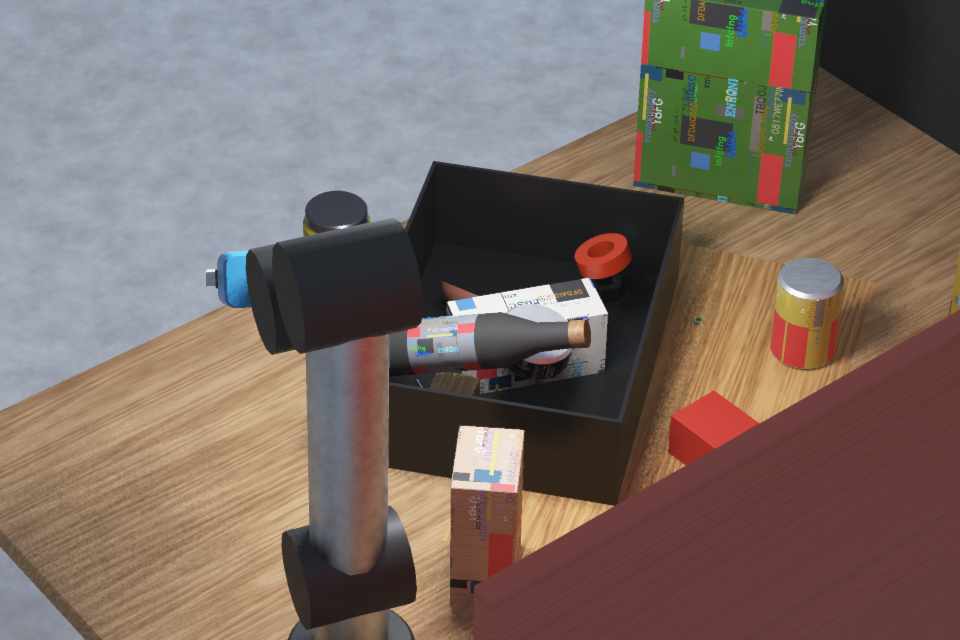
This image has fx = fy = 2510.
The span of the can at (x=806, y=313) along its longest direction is 13 centimeters.
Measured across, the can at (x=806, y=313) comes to 7 centimeters.
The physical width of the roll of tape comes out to 6 centimeters.
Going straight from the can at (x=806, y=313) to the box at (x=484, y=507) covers 52 centimeters.
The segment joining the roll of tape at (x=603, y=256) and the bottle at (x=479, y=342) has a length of 25 centimeters.
